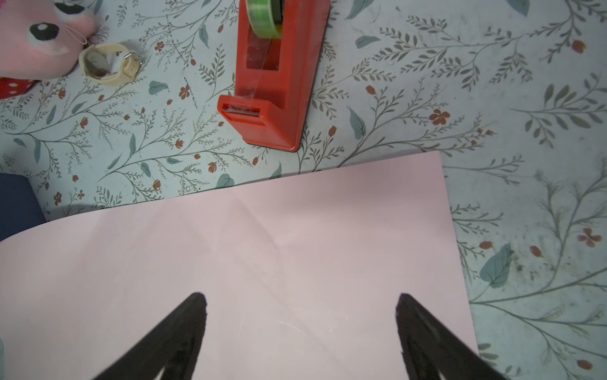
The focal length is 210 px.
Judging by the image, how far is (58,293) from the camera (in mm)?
274

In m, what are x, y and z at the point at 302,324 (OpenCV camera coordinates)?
(0.000, 0.119, 0.192)

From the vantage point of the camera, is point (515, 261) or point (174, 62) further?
point (174, 62)

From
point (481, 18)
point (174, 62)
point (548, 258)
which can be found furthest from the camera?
point (174, 62)

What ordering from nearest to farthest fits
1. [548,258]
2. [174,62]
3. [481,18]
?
[548,258] < [481,18] < [174,62]

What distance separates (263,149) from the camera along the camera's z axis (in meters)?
0.22

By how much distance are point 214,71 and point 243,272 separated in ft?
0.71

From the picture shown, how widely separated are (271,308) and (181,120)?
225mm

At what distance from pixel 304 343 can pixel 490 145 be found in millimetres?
222

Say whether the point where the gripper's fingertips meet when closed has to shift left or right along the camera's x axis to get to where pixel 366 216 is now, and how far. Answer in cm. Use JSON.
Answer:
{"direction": "right", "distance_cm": 5.9}

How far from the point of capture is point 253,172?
0.22 metres

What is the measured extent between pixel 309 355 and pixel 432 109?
0.757ft

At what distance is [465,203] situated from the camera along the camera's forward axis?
0.564 ft

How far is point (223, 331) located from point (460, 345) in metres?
0.21

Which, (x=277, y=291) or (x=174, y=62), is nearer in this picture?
(x=277, y=291)

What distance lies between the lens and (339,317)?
7.30 inches

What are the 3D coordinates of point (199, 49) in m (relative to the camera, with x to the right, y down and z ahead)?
(-0.127, -0.157, 0.262)

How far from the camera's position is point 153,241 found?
0.804 ft

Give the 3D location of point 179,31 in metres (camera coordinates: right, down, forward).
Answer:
(-0.159, -0.187, 0.275)

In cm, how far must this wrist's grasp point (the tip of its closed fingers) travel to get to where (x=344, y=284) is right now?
10.6

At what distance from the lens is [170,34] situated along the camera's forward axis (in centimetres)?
27.8

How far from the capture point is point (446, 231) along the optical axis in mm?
173

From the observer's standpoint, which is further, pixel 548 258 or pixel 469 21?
pixel 469 21

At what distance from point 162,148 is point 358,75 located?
23.8cm

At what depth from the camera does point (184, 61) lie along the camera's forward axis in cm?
26.7

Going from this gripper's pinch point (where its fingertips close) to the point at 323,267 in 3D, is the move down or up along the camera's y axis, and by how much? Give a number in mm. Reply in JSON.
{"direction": "down", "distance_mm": 20}

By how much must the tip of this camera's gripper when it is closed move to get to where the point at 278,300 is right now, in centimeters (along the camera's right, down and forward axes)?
(-2.1, 5.2, 10.6)
